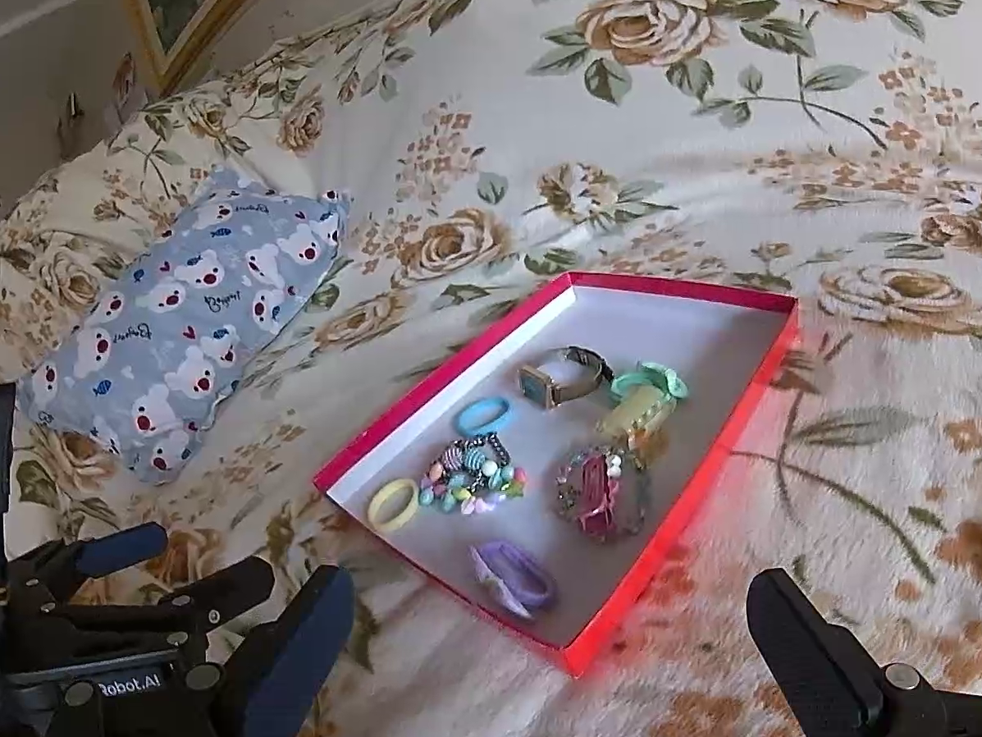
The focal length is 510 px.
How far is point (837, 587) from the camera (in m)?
0.18
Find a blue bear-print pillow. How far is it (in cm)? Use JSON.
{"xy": [169, 341], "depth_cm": 52.5}
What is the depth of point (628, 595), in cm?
20.3
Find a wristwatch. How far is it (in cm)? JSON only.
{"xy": [538, 386], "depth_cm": 33.9}
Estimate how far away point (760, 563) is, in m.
0.20
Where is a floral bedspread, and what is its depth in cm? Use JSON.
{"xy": [930, 134], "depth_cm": 37.2}
